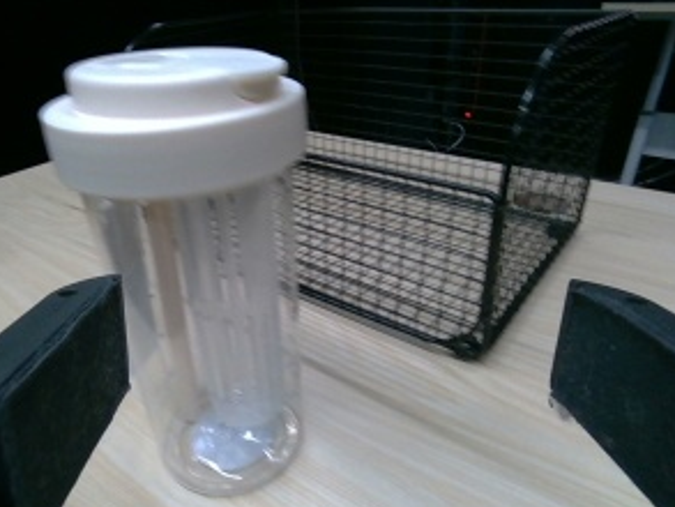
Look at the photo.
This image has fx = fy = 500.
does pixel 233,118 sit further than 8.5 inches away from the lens No.
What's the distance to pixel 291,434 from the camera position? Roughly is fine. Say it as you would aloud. Nine inches.
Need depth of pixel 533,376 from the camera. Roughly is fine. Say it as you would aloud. Eleven inches.
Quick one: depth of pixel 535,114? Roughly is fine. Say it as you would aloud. Ten inches.
